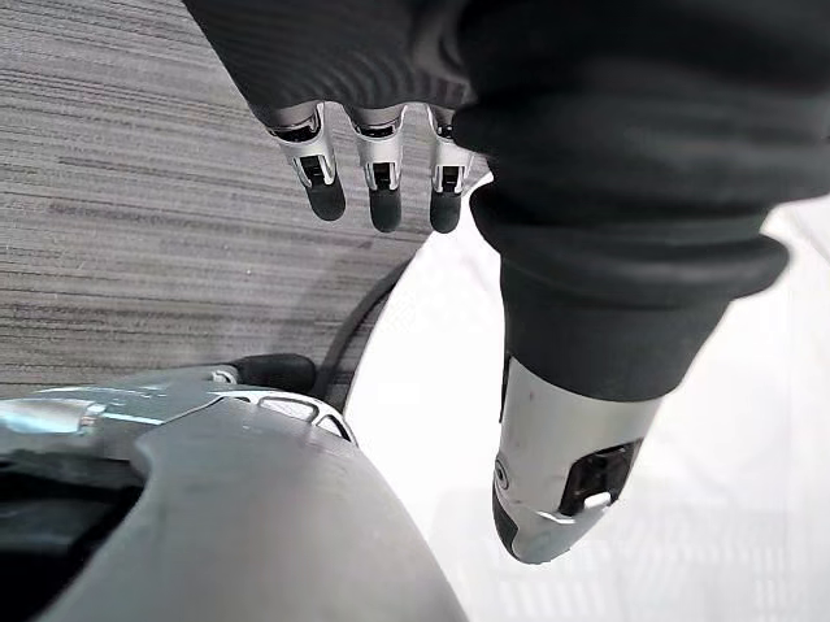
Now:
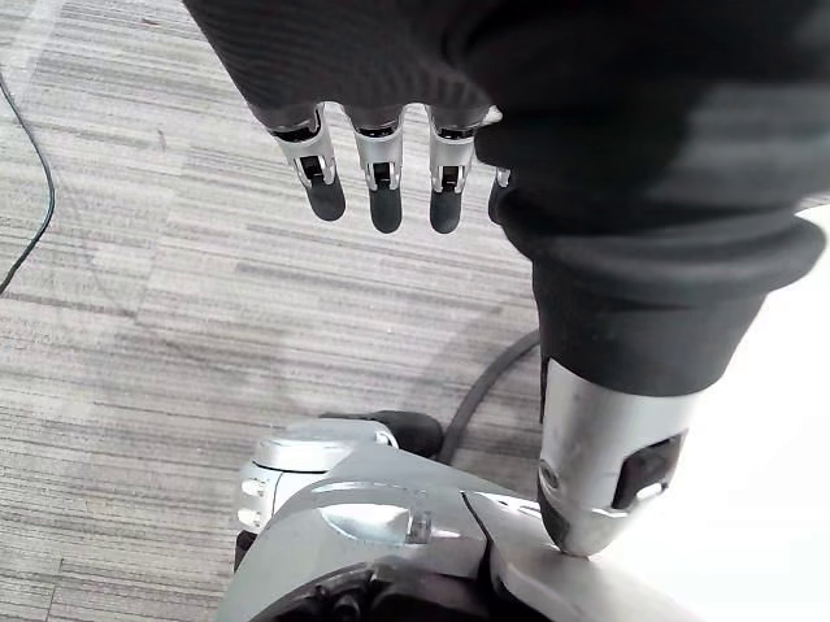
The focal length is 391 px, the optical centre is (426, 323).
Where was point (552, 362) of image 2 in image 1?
on the gripper
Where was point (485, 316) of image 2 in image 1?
[354, 251]
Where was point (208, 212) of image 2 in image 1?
[6, 144]
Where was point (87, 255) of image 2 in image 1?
out of view
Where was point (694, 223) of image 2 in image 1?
on the gripper
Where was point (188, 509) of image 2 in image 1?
hidden
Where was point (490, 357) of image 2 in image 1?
[361, 292]
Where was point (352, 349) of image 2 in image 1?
[207, 294]
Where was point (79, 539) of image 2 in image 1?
out of view
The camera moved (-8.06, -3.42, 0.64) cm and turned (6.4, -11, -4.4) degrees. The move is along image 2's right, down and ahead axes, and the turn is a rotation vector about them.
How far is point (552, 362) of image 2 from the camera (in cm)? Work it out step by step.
Same point in image 1: it moves with the camera, so can't triangulate
Depth by eye ≈ 6.9 cm
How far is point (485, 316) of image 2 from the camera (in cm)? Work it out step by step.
Same point in image 1: (354, 251)
Lens distortion: small
Without the rotation = (354, 251) rotated by (-6.4, 11, 4.4) degrees = (434, 294)
Shift in x = 434 - 485 = -51 px
Pixels from centre = 434 - 426 = 8 px
Depth = (focal length * move right - pixels from centre * move ahead) / shift = (391 * (-8.06) - 8 * 0.64) / (-51) = (-3151.46 - 5.12) / (-51) = -3156.58 / (-51) = 61.9 cm
